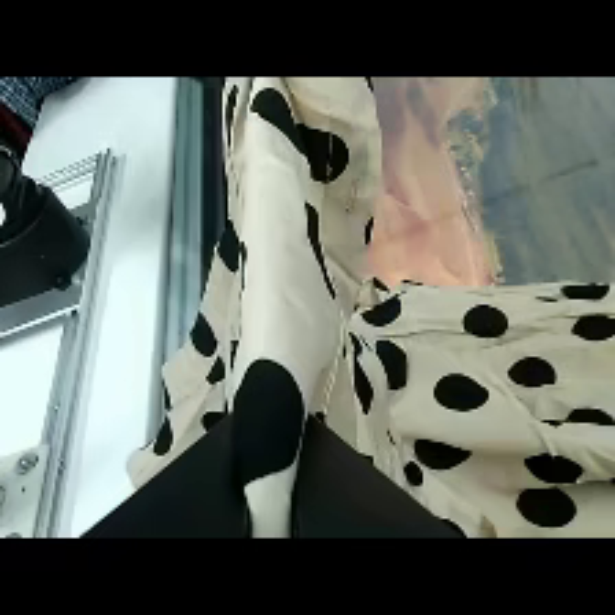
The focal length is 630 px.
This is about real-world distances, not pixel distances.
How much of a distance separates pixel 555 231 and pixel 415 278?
11.1 cm

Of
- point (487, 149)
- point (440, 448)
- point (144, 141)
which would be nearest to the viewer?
point (440, 448)

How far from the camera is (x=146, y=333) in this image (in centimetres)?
63.3

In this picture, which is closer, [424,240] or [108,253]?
[424,240]

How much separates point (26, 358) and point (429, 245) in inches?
16.82

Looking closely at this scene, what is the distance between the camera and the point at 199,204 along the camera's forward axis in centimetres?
76.9

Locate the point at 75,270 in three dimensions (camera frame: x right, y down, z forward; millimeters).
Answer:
(-222, -81, 730)

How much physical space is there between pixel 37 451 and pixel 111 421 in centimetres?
6.8

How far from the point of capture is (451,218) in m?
0.544

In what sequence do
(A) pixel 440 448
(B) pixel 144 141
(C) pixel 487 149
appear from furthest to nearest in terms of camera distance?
(B) pixel 144 141, (C) pixel 487 149, (A) pixel 440 448

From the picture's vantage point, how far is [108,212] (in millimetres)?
812

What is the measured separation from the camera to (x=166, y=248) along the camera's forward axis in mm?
720

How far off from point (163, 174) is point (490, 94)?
0.405 meters

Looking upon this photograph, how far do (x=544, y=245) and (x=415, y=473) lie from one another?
218mm

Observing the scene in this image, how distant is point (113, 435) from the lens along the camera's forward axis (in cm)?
56.1

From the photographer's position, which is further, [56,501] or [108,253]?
[108,253]

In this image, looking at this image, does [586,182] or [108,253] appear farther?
[108,253]

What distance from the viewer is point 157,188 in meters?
0.803

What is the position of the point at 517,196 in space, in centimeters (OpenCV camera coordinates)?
(21.0, -12.1, 52.9)

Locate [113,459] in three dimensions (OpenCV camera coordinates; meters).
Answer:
(-0.132, 0.103, 0.541)

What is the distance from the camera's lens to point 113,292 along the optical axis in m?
0.699

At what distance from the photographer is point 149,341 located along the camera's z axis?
62.4cm

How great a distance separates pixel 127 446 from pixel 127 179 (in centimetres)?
43.6
